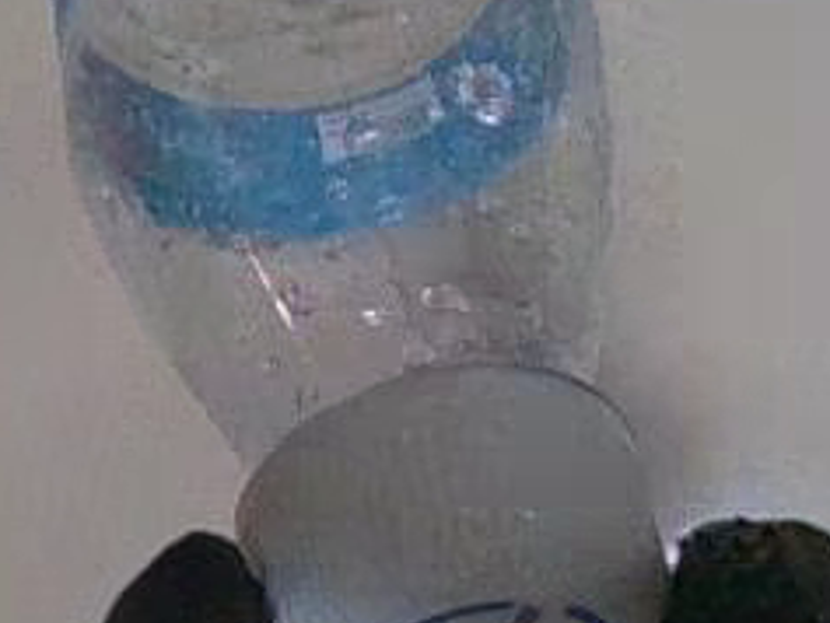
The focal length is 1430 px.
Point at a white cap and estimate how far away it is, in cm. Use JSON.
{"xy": [453, 533], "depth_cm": 9.5}
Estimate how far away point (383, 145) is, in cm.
11.7
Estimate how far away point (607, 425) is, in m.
0.104
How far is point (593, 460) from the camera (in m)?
0.098
